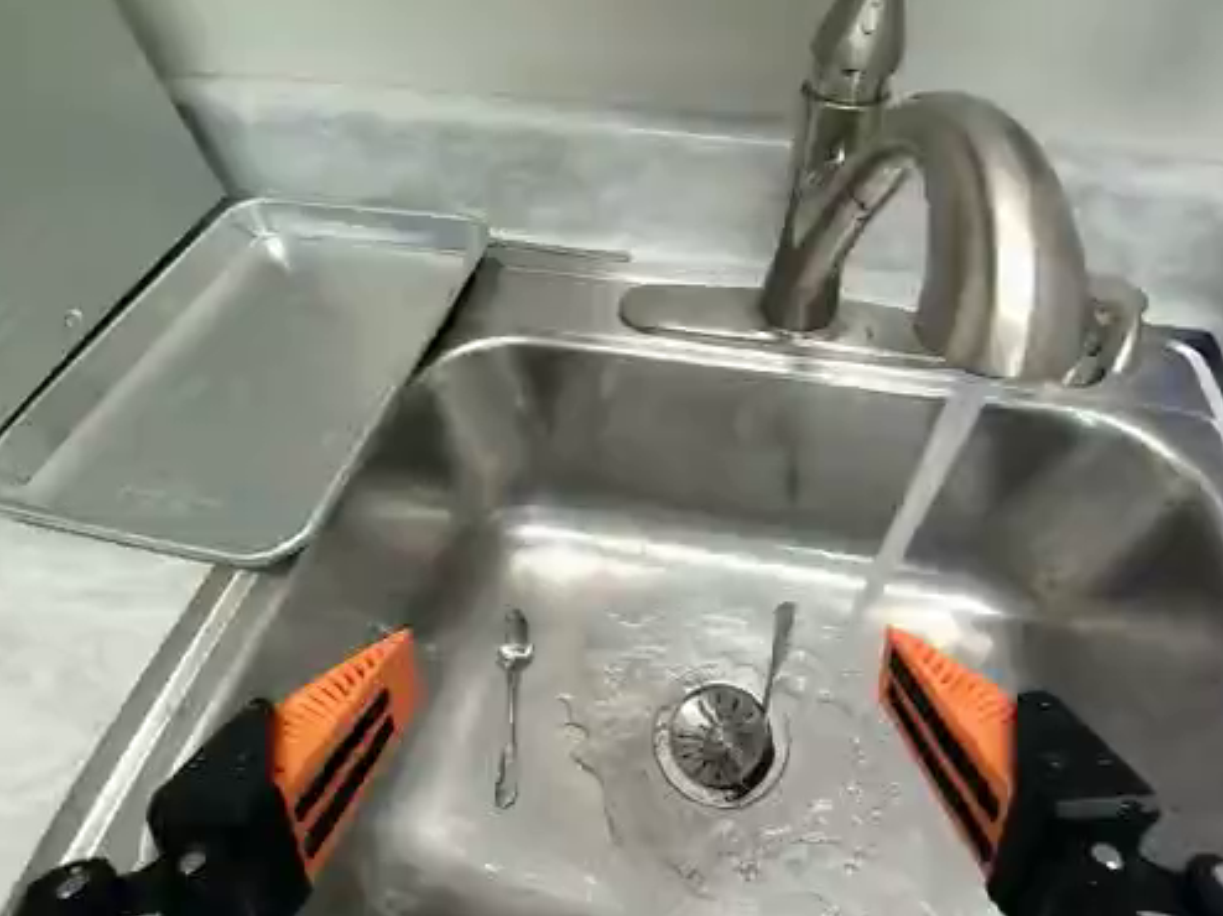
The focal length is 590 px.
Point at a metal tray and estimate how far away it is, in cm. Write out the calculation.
Position in the image: (206, 429)
Edge pixels: (107, 535), (419, 213)
Span in pixels = √((419 − 107)² + (535 − 213)²) = 448 px
True span ≈ 32.4 cm
Distance from the camera = focal length × true span ÷ span in pixels = 590 × 32.4 ÷ 448 = 42.7 cm
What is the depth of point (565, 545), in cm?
56.6
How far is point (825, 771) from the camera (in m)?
0.478
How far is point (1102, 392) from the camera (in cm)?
40.6
